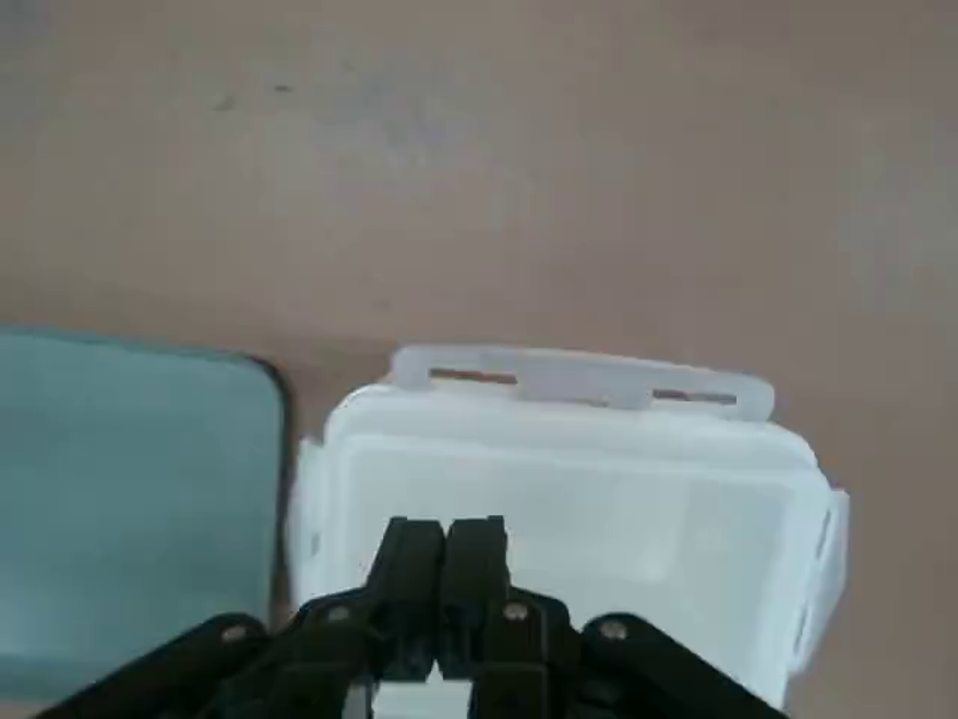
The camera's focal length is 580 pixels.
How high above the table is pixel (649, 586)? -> 16 millimetres
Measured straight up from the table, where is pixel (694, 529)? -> 21 millimetres
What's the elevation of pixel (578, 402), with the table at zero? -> 111 millimetres
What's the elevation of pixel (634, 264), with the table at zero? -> 0 millimetres
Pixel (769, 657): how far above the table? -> 96 millimetres
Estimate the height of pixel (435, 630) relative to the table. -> 257 millimetres
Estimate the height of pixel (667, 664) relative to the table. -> 278 millimetres
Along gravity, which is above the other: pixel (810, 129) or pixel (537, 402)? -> pixel (537, 402)
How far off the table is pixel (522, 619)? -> 267 millimetres
